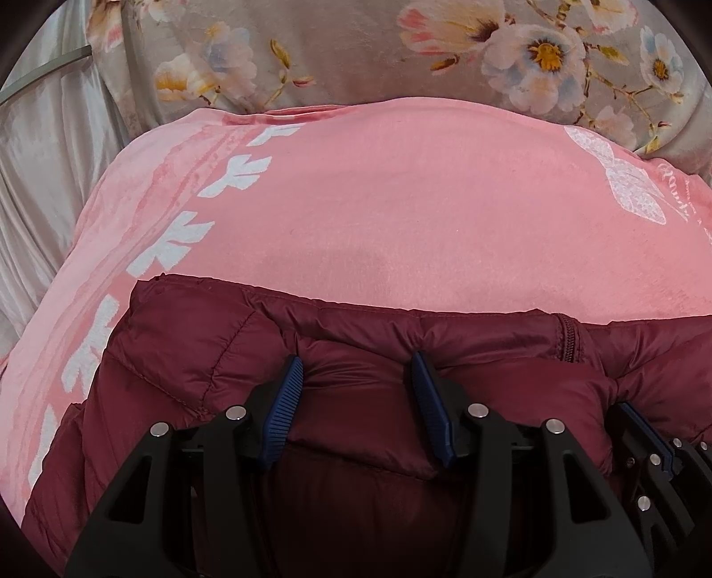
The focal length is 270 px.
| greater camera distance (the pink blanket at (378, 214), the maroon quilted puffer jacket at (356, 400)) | The pink blanket |
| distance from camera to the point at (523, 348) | 10.3 cm |
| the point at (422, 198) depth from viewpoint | 23.7 cm |
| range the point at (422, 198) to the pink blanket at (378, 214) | 4.5 cm |
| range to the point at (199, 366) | 10.2 cm |
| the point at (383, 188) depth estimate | 25.7 cm |
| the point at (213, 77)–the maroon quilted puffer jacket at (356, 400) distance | 62.7 cm |
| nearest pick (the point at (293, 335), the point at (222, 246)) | The point at (293, 335) |
